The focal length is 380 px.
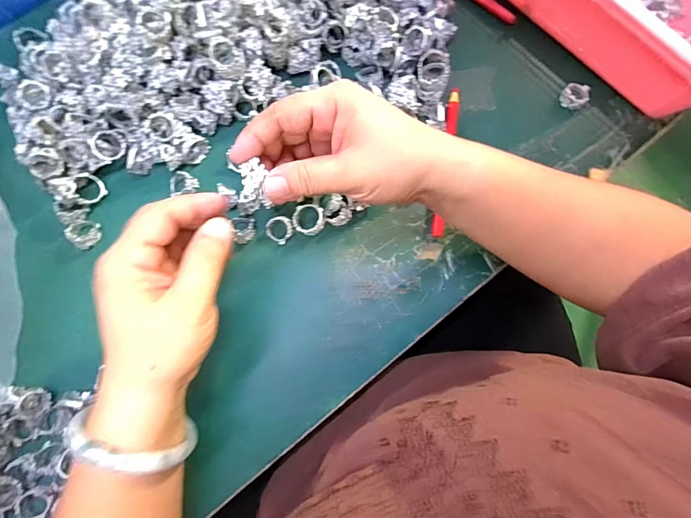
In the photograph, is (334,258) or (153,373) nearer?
(153,373)

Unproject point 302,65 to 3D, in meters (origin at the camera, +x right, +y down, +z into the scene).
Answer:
(-0.039, -0.174, 0.347)

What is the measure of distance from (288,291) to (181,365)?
4.96 inches

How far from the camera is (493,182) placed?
0.23 meters

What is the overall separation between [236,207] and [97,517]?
222 millimetres

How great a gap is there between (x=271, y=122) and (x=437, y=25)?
21.9cm

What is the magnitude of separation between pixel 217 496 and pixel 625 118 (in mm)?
469

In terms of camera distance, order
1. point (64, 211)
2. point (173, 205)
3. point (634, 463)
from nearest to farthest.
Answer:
1. point (634, 463)
2. point (173, 205)
3. point (64, 211)

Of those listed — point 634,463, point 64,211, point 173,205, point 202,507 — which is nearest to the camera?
point 634,463

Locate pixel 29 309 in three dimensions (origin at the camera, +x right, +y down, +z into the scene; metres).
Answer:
(-0.257, 0.041, 0.312)

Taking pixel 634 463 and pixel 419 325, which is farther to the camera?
pixel 419 325

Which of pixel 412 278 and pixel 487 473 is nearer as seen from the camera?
pixel 487 473

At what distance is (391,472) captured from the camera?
0.24 meters

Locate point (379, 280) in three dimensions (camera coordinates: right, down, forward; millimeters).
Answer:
(29, 18, 321)

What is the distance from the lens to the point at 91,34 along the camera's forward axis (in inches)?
11.69

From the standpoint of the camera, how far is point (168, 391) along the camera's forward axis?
0.672 ft

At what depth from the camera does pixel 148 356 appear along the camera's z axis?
19.7 centimetres

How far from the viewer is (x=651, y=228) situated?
0.24 meters

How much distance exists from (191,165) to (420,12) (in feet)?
0.81

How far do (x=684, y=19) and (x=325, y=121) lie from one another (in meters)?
0.38

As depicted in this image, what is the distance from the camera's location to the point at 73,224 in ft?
1.05

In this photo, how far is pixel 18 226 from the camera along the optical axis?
12.74 inches

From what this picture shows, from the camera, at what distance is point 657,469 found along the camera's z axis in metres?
0.17
